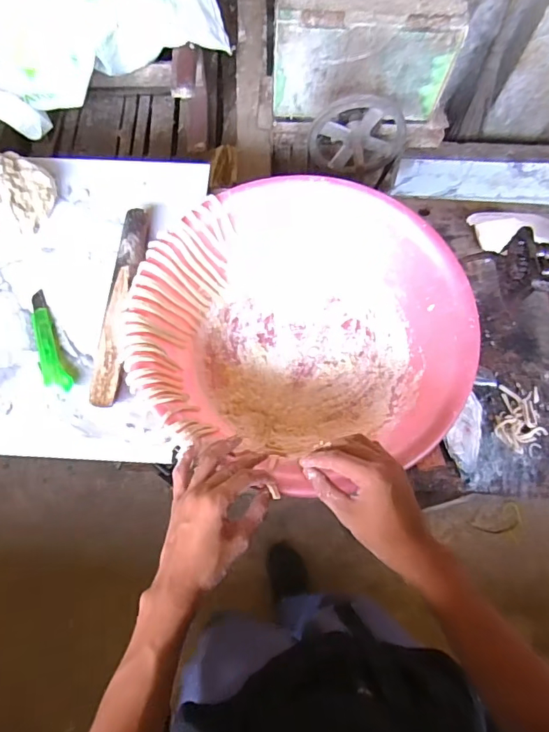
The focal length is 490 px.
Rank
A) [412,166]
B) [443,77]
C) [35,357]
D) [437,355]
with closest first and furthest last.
[437,355] → [35,357] → [443,77] → [412,166]

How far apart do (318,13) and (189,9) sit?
0.427 metres

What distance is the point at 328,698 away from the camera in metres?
0.441

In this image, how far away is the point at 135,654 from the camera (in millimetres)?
406

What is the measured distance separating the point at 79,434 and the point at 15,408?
104 mm

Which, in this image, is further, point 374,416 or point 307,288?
point 307,288

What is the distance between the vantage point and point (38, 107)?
112.0 cm

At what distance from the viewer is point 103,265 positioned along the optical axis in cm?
73.8

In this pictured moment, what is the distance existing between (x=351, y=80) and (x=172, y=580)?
1.006 m

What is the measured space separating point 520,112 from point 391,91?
44.40 inches

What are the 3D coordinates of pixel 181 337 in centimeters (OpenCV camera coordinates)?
(-12.5, -3.9, 65.6)

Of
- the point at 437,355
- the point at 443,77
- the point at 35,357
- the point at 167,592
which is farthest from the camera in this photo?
the point at 443,77

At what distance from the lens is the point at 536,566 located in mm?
1434

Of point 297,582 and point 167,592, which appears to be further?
point 297,582

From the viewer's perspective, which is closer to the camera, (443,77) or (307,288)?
(307,288)

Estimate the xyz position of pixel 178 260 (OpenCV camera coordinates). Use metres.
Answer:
(-0.129, -0.141, 0.650)

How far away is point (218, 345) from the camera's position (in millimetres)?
704

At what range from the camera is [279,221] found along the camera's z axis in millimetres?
689

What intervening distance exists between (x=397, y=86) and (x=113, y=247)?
0.704 meters

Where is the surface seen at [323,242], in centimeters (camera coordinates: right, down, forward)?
(7.1, -18.0, 70.5)

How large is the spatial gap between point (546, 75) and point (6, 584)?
2.470 meters

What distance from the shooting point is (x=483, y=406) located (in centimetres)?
67.9

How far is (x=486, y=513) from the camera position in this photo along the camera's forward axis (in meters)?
1.484
